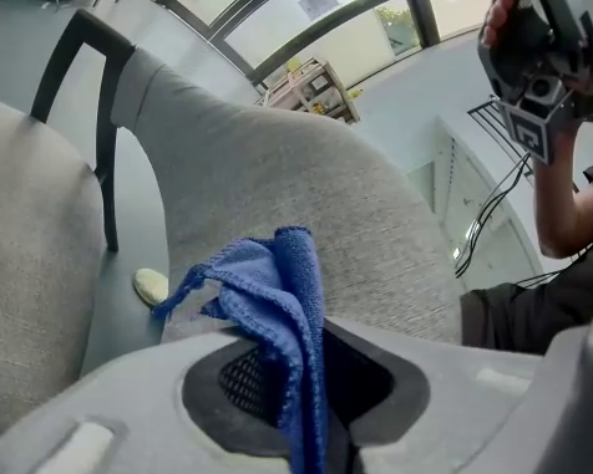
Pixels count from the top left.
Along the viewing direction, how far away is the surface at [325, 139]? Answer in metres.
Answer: The depth is 0.162 metres.
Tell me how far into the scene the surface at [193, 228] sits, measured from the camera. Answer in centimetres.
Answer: 20.3 centimetres or so.
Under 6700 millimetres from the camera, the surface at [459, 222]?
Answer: yes
